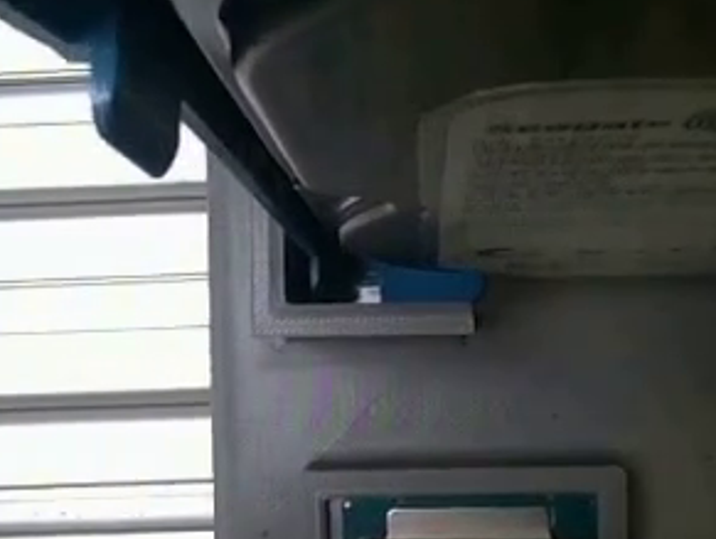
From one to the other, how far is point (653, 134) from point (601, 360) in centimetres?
11.4

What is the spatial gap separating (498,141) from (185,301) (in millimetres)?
128

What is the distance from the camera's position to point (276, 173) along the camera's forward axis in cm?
9.7

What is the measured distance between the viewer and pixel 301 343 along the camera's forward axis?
18.1 centimetres

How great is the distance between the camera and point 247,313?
0.599 feet

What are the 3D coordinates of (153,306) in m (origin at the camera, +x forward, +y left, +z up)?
(0.191, 0.040, -0.007)

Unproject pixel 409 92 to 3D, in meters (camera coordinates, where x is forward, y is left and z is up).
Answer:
(0.059, -0.003, 0.010)

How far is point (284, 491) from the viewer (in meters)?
0.179

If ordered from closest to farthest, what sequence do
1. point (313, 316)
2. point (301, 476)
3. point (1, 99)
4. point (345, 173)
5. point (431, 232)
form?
1. point (345, 173)
2. point (431, 232)
3. point (313, 316)
4. point (301, 476)
5. point (1, 99)

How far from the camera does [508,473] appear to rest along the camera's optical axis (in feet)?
0.551

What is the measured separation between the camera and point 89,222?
0.635 ft

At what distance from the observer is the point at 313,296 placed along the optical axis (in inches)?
6.14

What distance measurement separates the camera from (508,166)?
79 mm

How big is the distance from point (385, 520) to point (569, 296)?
0.175 feet

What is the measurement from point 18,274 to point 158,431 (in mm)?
42

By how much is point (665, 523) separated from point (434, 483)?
0.148 feet

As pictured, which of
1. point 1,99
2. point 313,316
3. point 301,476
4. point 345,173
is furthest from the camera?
point 1,99

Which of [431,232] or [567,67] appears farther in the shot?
[431,232]

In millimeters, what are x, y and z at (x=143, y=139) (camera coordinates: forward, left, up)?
(59, 13, 8)

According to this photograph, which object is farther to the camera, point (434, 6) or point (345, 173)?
point (345, 173)

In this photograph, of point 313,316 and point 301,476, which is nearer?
point 313,316

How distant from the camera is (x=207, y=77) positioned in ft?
0.226

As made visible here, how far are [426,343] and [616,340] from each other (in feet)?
0.115
